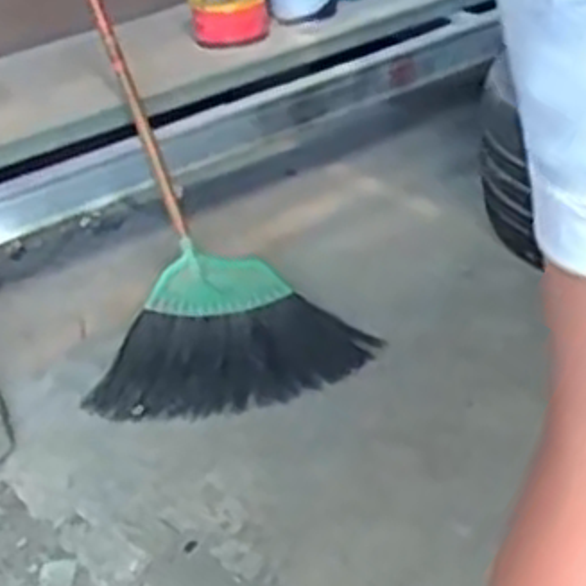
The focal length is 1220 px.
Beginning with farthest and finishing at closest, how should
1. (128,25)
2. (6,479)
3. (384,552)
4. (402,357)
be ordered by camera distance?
1. (128,25)
2. (402,357)
3. (6,479)
4. (384,552)

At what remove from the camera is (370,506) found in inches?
60.06

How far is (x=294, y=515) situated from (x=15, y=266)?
758mm

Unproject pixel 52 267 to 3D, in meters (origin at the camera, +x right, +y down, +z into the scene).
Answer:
(-0.406, -0.042, 2.054)

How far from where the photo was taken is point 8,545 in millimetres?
1568

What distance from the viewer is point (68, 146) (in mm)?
1712

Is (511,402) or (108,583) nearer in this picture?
(108,583)

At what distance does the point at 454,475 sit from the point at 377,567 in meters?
0.203

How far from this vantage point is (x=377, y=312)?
6.170 ft

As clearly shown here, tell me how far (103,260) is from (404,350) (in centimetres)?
56.6

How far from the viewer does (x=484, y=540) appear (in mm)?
1435

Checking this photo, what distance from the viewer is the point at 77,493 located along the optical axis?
62.75 inches

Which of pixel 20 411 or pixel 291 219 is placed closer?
pixel 20 411

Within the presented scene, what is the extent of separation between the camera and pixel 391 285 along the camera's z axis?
196.0cm

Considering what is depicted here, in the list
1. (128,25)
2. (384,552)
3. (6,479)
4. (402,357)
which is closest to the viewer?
(384,552)

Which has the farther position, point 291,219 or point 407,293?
point 291,219

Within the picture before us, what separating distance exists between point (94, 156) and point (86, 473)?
0.446m

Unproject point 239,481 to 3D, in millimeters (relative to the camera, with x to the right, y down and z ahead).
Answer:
(-69, 241, 1562)

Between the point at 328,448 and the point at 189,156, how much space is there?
479mm

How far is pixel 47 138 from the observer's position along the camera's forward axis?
5.597ft

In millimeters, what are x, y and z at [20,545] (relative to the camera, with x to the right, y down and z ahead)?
(-350, 325, 1561)

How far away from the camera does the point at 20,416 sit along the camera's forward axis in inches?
67.05

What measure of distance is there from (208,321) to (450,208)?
58.1cm
